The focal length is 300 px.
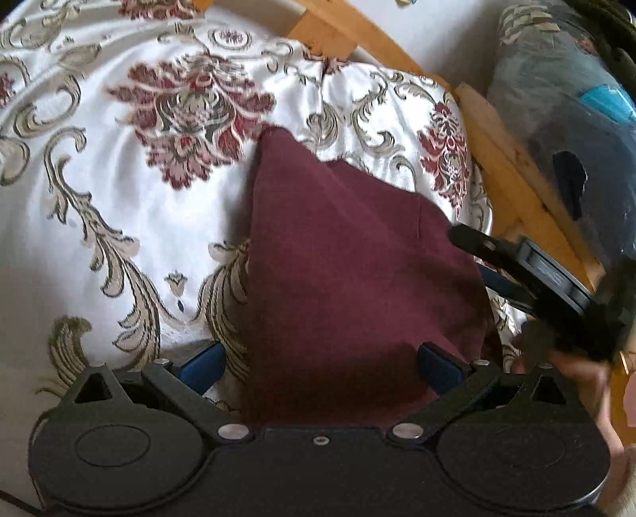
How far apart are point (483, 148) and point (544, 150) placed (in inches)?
5.84

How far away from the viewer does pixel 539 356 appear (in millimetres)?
191

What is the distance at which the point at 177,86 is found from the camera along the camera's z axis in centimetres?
20.7

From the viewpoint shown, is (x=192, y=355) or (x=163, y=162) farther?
(x=163, y=162)

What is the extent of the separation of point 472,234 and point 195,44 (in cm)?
35.5

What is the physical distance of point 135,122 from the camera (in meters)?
0.174

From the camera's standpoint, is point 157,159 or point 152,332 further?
point 157,159

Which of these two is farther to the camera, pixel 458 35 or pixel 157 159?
pixel 458 35

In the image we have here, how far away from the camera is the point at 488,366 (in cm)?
9.0

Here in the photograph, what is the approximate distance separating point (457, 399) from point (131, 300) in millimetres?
150

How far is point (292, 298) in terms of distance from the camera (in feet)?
0.514

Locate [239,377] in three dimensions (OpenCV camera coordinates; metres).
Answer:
(-0.044, 0.055, 0.149)

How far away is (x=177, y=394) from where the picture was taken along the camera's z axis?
0.074 metres

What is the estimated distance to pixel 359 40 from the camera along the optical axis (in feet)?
1.333

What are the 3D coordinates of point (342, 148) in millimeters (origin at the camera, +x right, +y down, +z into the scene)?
(23, -145, 321)

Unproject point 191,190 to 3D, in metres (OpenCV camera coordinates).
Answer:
(-0.095, -0.061, 0.196)

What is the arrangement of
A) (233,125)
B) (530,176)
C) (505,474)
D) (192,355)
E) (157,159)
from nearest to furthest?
(505,474), (192,355), (157,159), (233,125), (530,176)

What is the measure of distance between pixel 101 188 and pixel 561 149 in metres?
0.561

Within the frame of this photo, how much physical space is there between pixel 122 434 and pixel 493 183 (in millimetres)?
596

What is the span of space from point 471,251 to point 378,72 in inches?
14.36

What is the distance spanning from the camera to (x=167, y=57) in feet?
0.690

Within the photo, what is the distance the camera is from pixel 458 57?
1.687 feet

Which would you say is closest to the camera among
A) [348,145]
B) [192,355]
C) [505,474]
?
[505,474]
